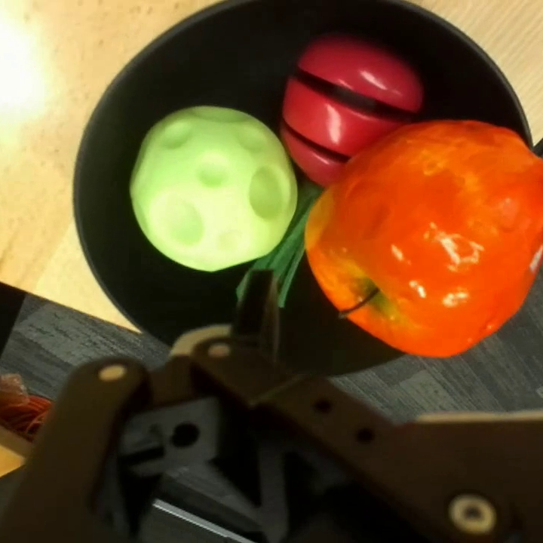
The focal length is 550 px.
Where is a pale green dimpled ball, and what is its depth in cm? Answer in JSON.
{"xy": [214, 188], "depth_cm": 22.8}
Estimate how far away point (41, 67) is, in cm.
24.7
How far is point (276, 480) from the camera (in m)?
0.09
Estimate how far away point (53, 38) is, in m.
0.24
